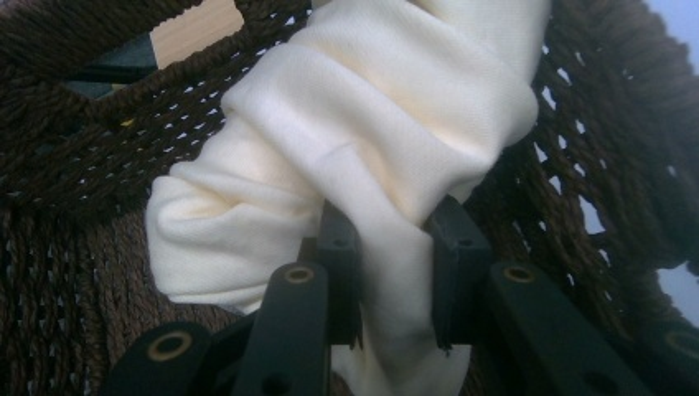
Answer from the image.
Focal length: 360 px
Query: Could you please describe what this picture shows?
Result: A dark gripper is closed around a crumpled cream cloth inside a dark brown woven basket.
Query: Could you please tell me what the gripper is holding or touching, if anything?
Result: The gripper is holding a cream-coloured cloth.
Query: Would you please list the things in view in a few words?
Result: Cream cloth, brown woven basket, dark gripper jaws
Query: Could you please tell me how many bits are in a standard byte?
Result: Eight bits
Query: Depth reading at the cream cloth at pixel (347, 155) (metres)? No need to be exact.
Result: 0.09
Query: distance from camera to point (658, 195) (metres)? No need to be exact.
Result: 0.08
